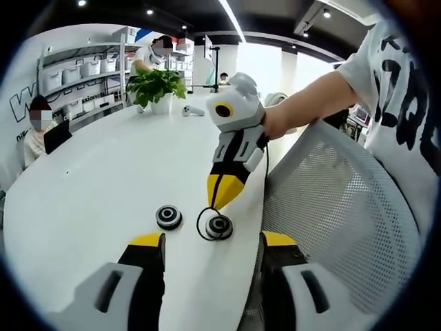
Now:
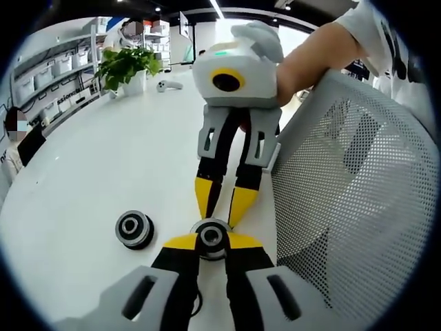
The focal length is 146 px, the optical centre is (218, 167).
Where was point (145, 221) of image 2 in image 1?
[178, 211]
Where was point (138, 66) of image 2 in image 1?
[167, 89]
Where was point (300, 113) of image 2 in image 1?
[293, 150]
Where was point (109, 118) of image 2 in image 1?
[140, 133]
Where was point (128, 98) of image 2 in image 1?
[155, 116]
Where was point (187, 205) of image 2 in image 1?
[205, 206]
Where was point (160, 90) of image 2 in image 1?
[185, 114]
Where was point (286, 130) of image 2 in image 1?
[282, 163]
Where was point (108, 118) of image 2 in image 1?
[139, 132]
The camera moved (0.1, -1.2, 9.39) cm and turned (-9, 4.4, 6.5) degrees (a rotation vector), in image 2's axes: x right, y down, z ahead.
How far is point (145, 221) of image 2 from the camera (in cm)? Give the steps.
Match in image 1: (178, 211)
Lens distortion: too large to triangulate
Depth by eye ≈ 13.0 cm
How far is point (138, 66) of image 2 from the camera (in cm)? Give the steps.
Match in image 1: (167, 89)
Lens distortion: too large to triangulate
Depth by eye ≈ 50.2 cm
